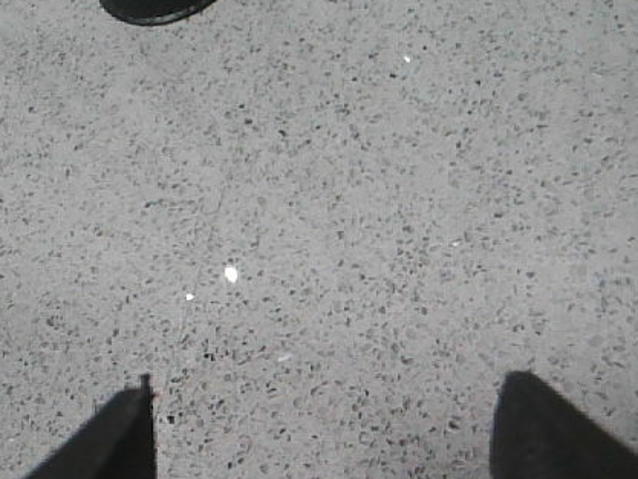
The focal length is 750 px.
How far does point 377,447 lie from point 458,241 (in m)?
0.076

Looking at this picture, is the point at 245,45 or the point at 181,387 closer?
the point at 181,387

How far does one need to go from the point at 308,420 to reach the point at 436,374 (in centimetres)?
4.5

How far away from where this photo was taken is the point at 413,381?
0.245m

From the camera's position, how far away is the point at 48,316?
0.971ft

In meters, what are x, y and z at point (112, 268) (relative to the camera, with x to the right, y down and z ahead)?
(-0.082, 0.011, 0.298)

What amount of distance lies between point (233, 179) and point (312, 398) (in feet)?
0.321

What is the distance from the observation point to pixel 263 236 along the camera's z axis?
286 mm

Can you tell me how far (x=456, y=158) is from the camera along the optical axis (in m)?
0.278

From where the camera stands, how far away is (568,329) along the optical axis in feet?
0.784

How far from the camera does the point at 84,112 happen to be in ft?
1.119

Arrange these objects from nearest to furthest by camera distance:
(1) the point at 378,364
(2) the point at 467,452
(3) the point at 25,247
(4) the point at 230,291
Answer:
(2) the point at 467,452
(1) the point at 378,364
(4) the point at 230,291
(3) the point at 25,247

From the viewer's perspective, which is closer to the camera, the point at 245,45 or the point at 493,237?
the point at 493,237

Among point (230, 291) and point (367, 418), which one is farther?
point (230, 291)

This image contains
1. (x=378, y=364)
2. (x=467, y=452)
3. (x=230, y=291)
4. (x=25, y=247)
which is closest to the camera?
(x=467, y=452)

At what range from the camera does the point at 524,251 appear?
25.4cm

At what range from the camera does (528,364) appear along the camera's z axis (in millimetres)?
237

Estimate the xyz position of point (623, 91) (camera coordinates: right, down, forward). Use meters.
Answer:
(0.110, -0.054, 0.271)

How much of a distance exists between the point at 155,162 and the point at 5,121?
88 mm

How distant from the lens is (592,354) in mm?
234

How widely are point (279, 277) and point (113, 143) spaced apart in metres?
0.107

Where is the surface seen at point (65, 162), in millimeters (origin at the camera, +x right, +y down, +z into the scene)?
(-112, -34, 331)
